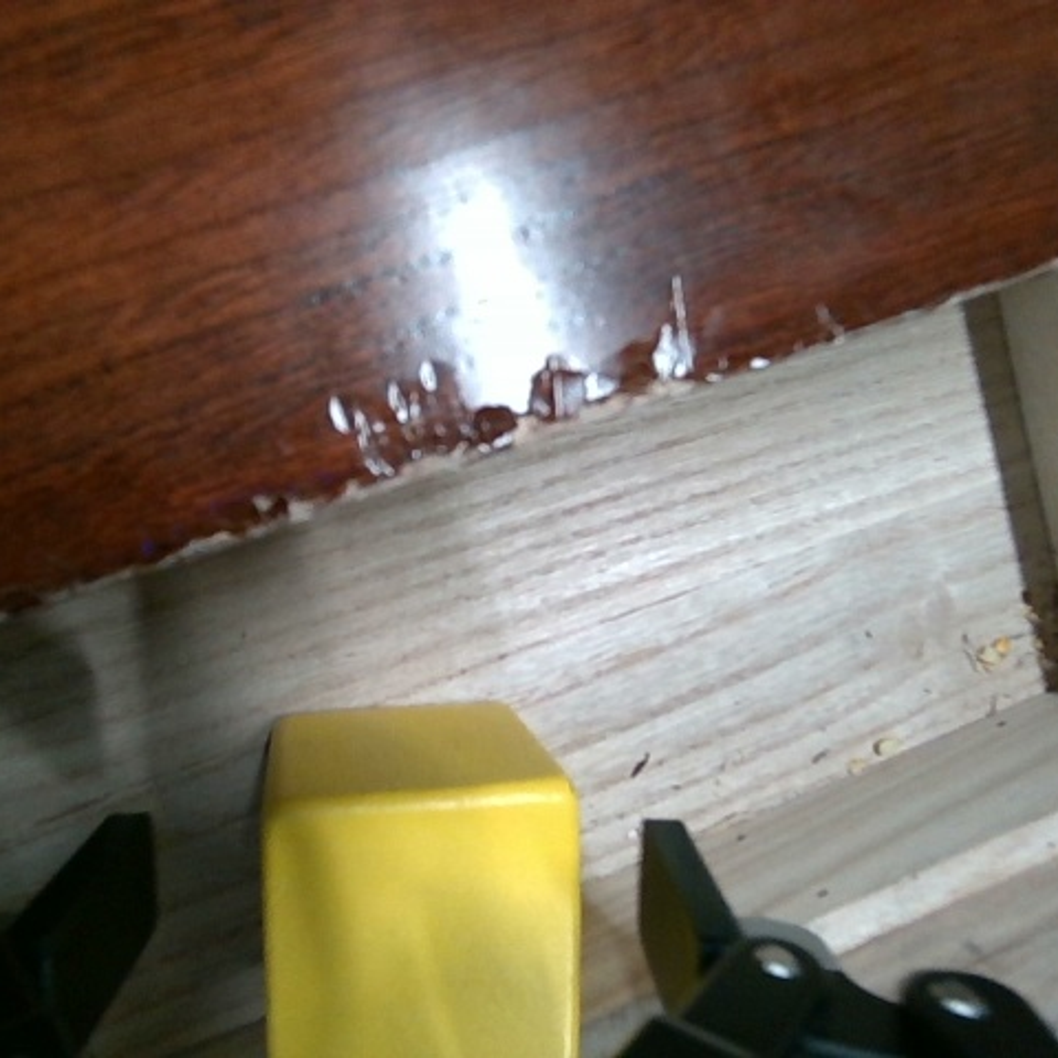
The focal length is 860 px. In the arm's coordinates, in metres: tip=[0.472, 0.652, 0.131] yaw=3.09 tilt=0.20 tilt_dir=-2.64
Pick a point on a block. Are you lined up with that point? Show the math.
Block: at (417, 895)
Spot straight below the gripper: (405, 842)
Offset right in the picture ≈ -0.001 m
Offset up in the picture ≈ 0.005 m, ignoring height (the point only appears below the landing spot because of the viewpoint)
Picture right, in the arm's axes = (cos(yaw), sin(yaw)) = (cos(3.09), sin(3.09)) = (-0.999, 0.052)
Picture up, in the arm's axes = (-sin(yaw), cos(yaw)) = (-0.052, -0.999)
Move = offset right × picture right + offset up × picture up = -0.001 × (-0.999, 0.052) + 0.005 × (-0.052, -0.999) = (0.001, -0.005) m
New position = tip + move = (0.472, 0.652) + (0.001, -0.005) = (0.473, 0.647) m
Distance to move = √(0.001² + (-0.005)²) = 0.005 m
Lined up (within 0.02 m)? 0.005 < 0.02, so yes
